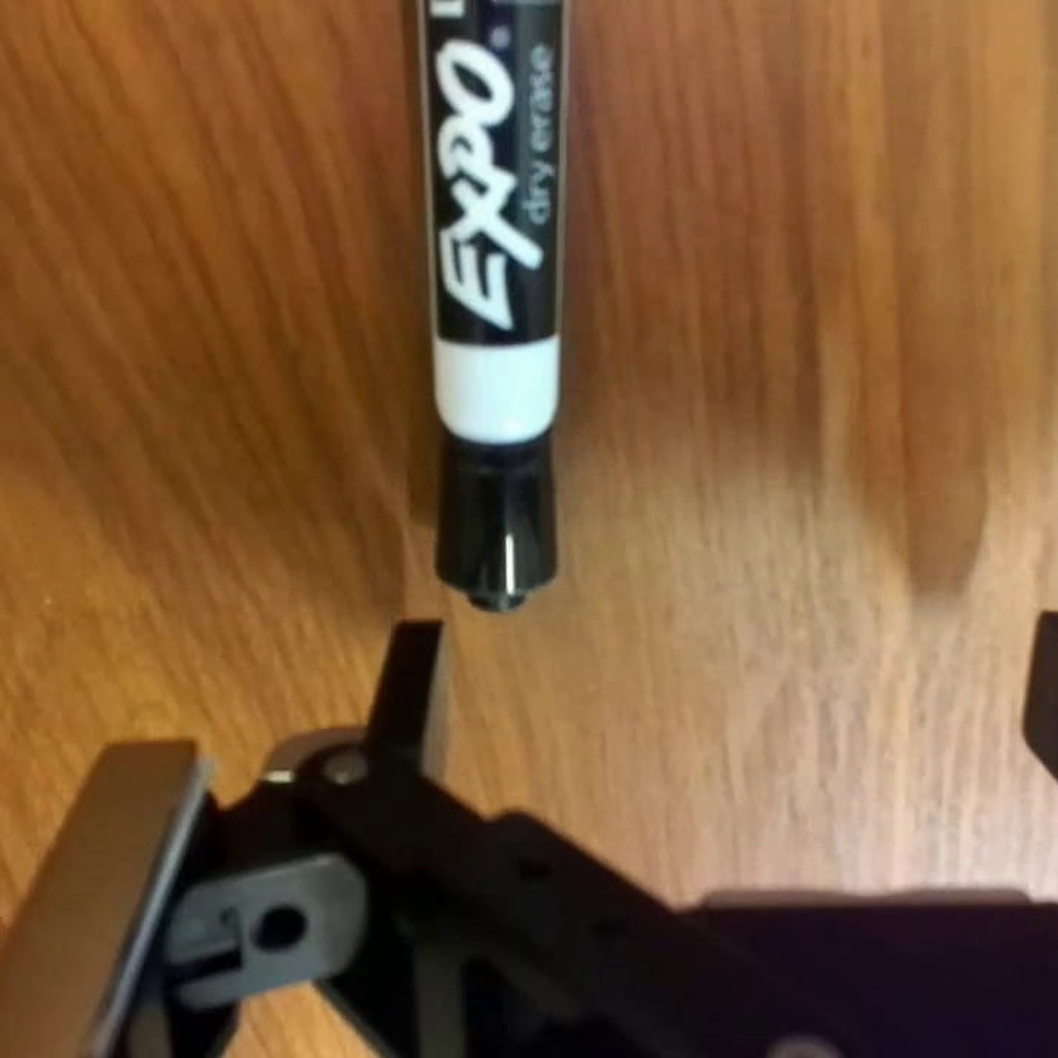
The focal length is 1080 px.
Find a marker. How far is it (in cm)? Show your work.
Position in the image: (487, 379)
Endpoints: (432, 306), (560, 306)
Size in pixels = 560 - 432 = 128 px
Physical size: about 1.7 cm
Distance = focal length * physical size / size in pixels = 1080 * 1.7 / 128 = 14.3 cm
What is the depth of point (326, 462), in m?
0.166
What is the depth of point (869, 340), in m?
0.160
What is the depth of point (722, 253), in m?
0.154
